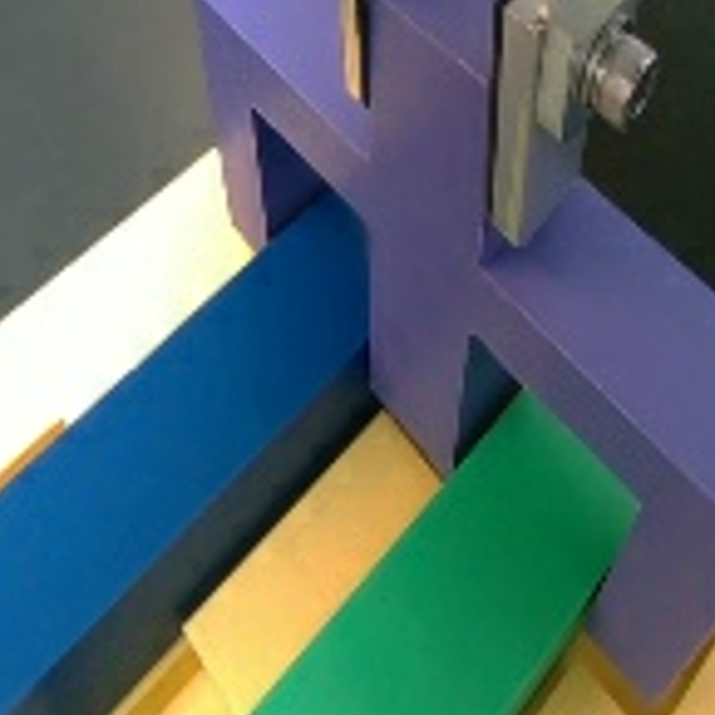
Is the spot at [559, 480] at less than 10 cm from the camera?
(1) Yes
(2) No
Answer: 2
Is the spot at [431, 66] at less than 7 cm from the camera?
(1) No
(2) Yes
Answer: 1
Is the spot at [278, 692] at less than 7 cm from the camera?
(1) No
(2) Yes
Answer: 1
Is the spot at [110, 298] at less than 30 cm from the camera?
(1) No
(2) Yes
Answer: 2
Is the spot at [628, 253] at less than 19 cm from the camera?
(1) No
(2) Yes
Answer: 2
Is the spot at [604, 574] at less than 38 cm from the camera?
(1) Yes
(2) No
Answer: 1
